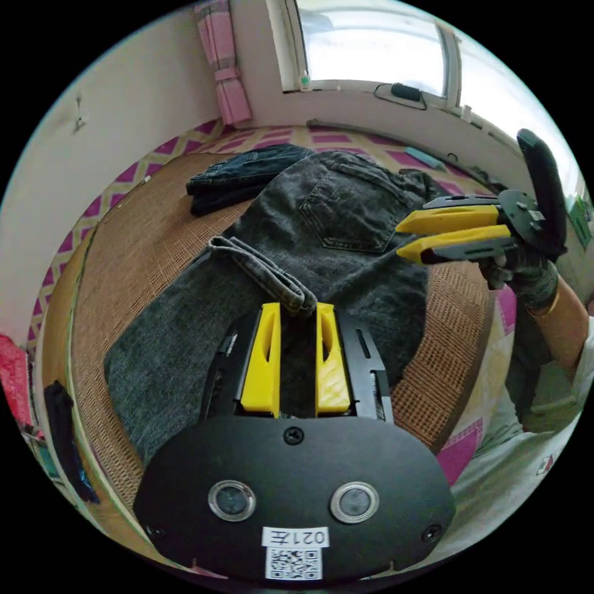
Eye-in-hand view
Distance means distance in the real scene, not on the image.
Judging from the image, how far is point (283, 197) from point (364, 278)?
192 millimeters
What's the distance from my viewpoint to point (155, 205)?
454 millimeters
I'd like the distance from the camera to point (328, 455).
41 millimeters
